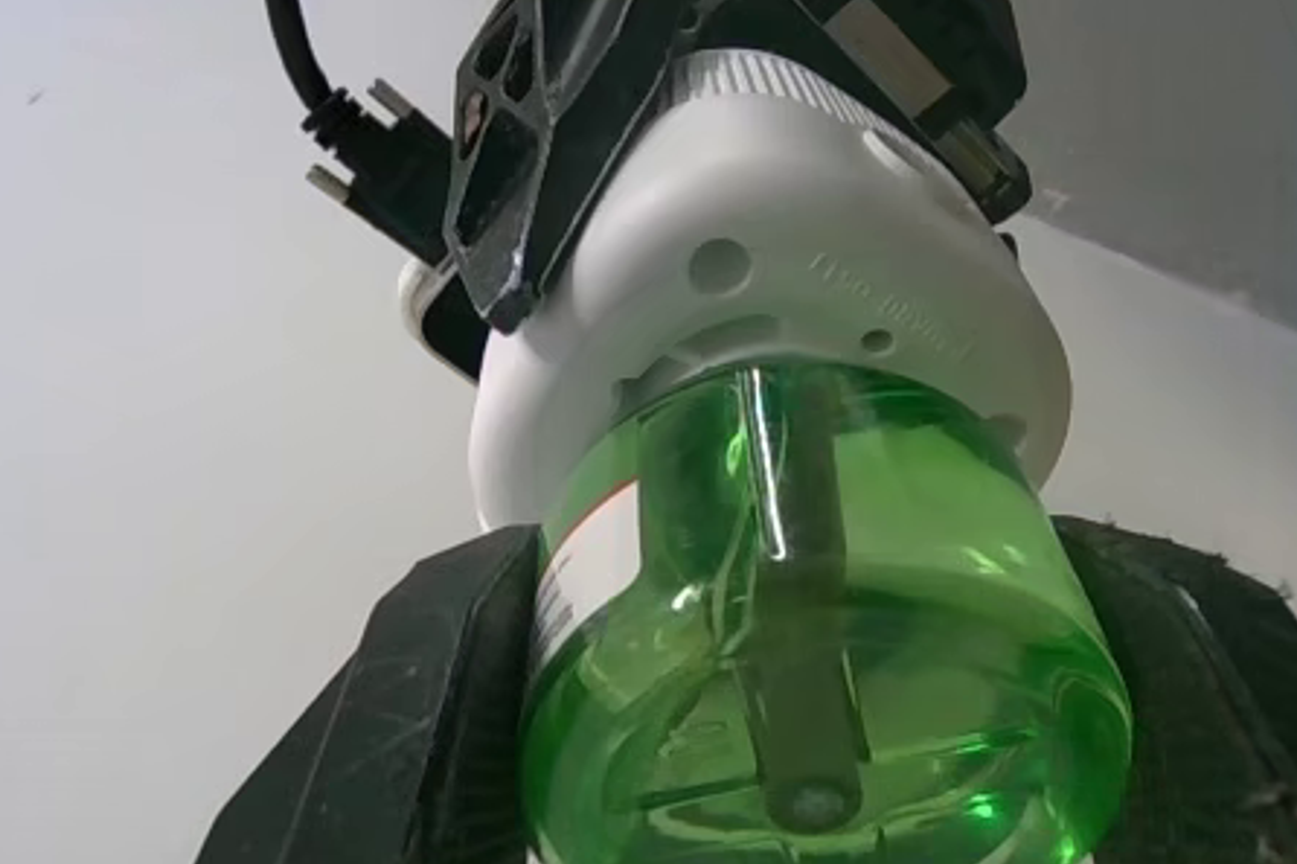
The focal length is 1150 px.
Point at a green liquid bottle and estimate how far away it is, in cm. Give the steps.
Location: (827, 711)
Endpoints: (539, 663), (1112, 663)
Apparent size = 1112 - 539 = 573 px
Real size ≈ 3.7 cm
Depth = focal length × real size / apparent size = 1150 × 3.7 / 573 = 7.4 cm
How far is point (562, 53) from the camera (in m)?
0.122
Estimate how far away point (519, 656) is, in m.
0.082
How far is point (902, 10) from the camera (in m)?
0.144
